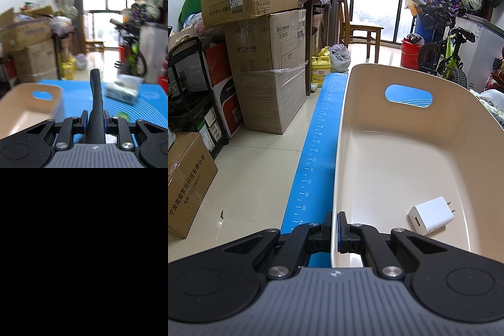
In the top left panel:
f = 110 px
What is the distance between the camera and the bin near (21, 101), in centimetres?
approx. 37.7 cm

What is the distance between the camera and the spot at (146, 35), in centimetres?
approx. 130.9 cm

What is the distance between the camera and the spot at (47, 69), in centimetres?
approx. 112.9 cm

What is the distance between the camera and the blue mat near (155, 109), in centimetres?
approx. 36.5 cm

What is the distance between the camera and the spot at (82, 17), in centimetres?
approx. 184.4 cm

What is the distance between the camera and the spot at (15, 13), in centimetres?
approx. 59.5 cm

